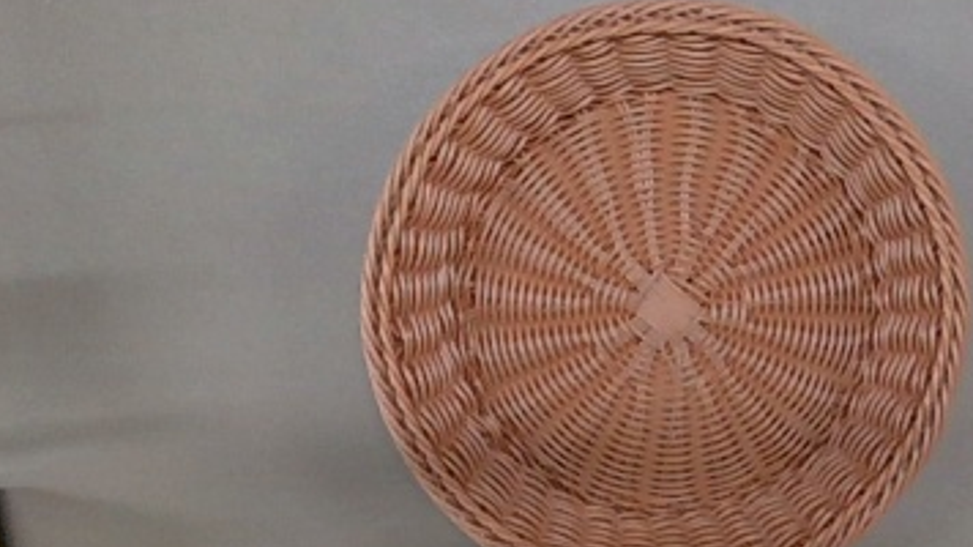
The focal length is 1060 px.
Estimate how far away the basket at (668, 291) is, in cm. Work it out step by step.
True span ≈ 28.8 cm
Edges: (364, 302), (966, 302)
Span in pixels = 966 − 364 = 602 px
Distance from the camera = focal length × true span ÷ span in pixels = 1060 × 28.8 ÷ 602 = 50.7 cm
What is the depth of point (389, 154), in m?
0.554
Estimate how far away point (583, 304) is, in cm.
55.6
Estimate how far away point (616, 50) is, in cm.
50.4
